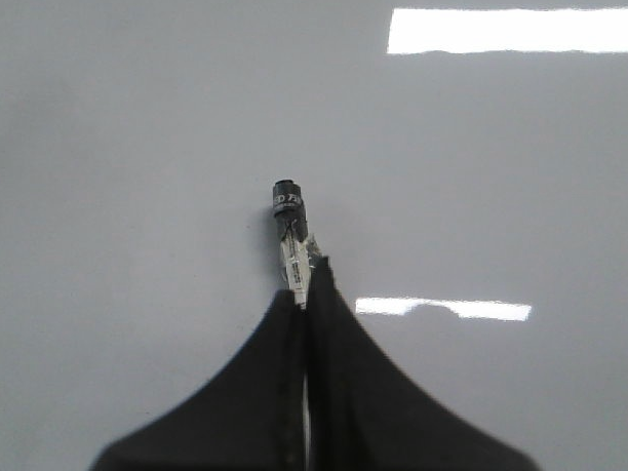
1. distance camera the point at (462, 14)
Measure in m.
I'd say 0.387 metres.
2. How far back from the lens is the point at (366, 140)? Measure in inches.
The depth is 14.3 inches.
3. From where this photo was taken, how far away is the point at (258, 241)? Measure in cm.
It's about 34.6 centimetres away.
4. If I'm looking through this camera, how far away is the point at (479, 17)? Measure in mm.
387 millimetres from the camera.
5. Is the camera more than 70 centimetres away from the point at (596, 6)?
No
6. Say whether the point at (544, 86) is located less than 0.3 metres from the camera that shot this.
No
